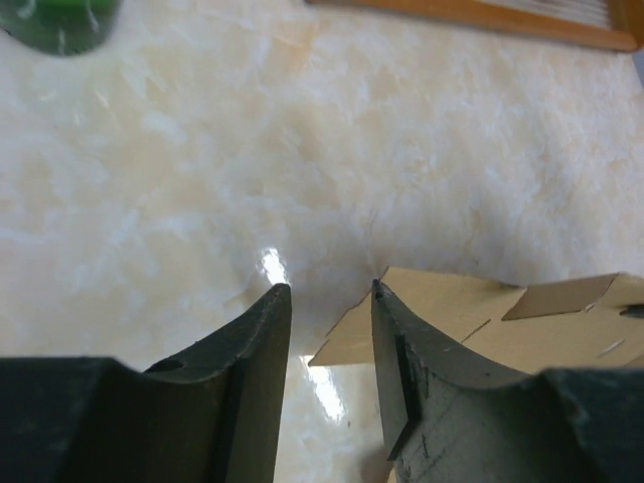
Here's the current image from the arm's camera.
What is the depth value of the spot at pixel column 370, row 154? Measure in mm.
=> Maybe 297 mm.
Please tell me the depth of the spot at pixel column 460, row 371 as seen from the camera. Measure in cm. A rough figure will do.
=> Roughly 7 cm from the viewpoint.
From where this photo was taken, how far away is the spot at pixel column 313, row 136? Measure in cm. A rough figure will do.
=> Close to 28 cm.
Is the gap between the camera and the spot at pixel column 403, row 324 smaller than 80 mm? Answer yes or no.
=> No
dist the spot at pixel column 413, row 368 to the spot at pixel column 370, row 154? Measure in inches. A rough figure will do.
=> Close to 9 in.
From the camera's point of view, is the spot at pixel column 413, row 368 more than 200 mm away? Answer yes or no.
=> No
